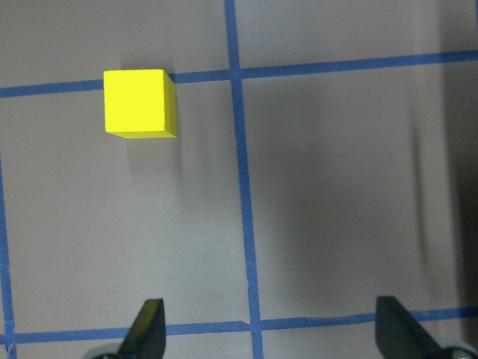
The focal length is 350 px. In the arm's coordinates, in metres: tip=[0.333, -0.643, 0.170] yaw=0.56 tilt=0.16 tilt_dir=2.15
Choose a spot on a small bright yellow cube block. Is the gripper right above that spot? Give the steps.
Small bright yellow cube block: pixel (140, 96)
Where the gripper would land: (256, 249)
Gap right in the image ≈ -0.095 m
Gap up in the image ≈ 0.135 m
Image right, in the arm's axes = (cos(yaw), sin(yaw)) = (cos(0.56), sin(0.56)) = (0.847, 0.531)
Image up, in the arm's axes = (-sin(yaw), cos(yaw)) = (-0.531, 0.847)
Move = gap right × image right + gap up × image up = -0.095 × (0.847, 0.531) + 0.135 × (-0.531, 0.847) = (-0.152, 0.064) m
Target = tip + move = (0.333, -0.643) + (-0.152, 0.064) = (0.181, -0.579) m
Length of the move = √((-0.152)² + 0.064²) = 0.165 m
Lined up (within 0.02 m)? 0.165 ≥ 0.02, so no
